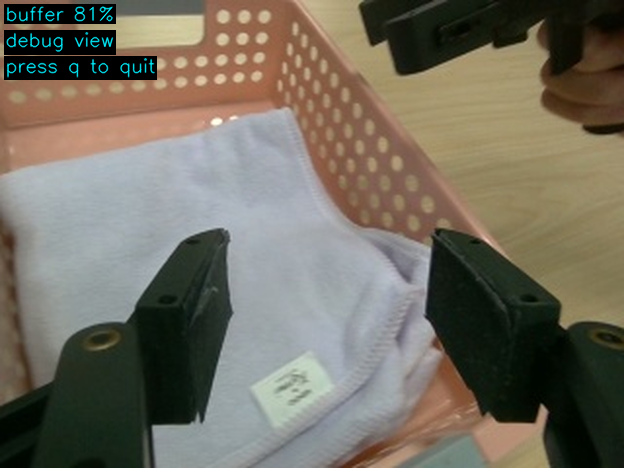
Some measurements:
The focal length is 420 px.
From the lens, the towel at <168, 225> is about 21.9 cm away.
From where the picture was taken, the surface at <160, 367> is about 6.6 cm away.
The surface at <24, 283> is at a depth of 18.7 cm.
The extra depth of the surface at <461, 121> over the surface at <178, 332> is 34.4 cm.
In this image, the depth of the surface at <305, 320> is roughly 21.6 cm.
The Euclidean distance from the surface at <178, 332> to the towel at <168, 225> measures 16.4 cm.
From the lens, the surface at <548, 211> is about 36.1 cm away.
